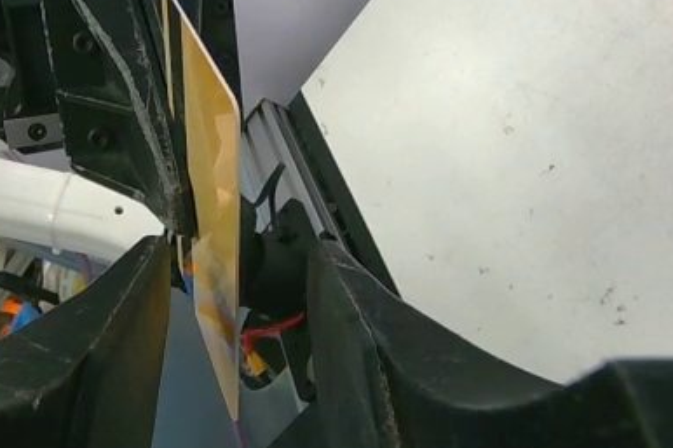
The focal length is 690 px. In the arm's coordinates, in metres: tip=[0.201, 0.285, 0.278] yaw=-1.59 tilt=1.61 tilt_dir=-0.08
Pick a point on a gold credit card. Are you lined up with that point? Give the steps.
Gold credit card: at (210, 105)
Spot straight below the gripper: (237, 251)
Error right in the picture ≈ 0.021 m, ignoring height (the point only appears left of the landing spot because of the viewpoint)
Error up in the picture ≈ 0.014 m
Picture right, in the arm's axes = (cos(yaw), sin(yaw)) = (cos(-1.59), sin(-1.59)) = (-0.019, -1.000)
Picture up, in the arm's axes = (-sin(yaw), cos(yaw)) = (1.000, -0.019)
Move = error right · picture right + error up · picture up = 0.021 · (-0.019, -1.000) + 0.014 · (1.000, -0.019) = (0.014, -0.021) m
New position = tip + move = (0.201, 0.285) + (0.014, -0.021) = (0.215, 0.264) m
Distance to move = √(0.014² + (-0.021)²) = 0.025 m
Lined up (within 0.02 m)? 0.025 ≥ 0.02, so no
